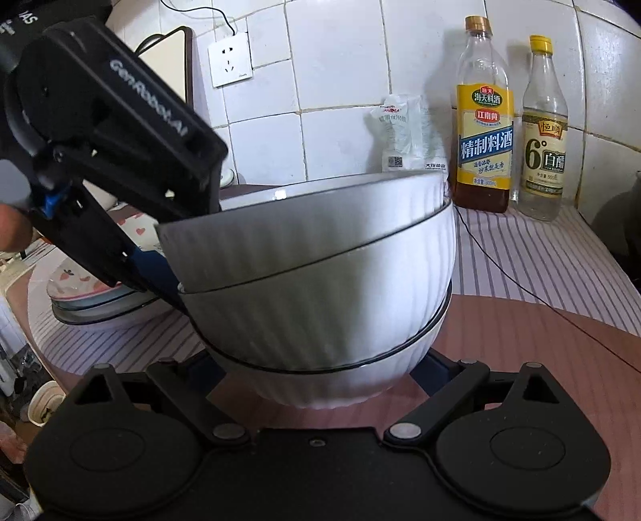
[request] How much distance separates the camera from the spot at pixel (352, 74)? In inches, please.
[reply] Around 14.1 inches.
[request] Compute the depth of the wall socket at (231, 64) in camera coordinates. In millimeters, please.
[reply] Around 403 millimeters.
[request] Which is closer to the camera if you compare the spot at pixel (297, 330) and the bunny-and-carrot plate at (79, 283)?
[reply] The spot at pixel (297, 330).
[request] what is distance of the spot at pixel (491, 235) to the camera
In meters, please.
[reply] Around 0.265 meters.
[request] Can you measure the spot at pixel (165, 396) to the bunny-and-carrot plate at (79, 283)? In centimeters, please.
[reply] Around 24.2 centimeters.
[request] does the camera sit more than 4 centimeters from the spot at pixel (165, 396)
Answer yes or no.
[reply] Yes.
